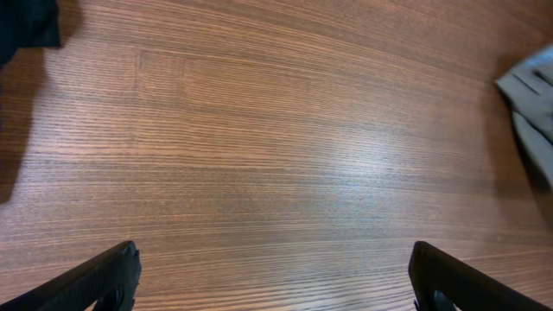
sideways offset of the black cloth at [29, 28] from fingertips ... 18 centimeters left
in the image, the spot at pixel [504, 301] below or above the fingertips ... below
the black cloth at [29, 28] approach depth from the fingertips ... 15 centimeters
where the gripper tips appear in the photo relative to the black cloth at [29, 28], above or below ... below
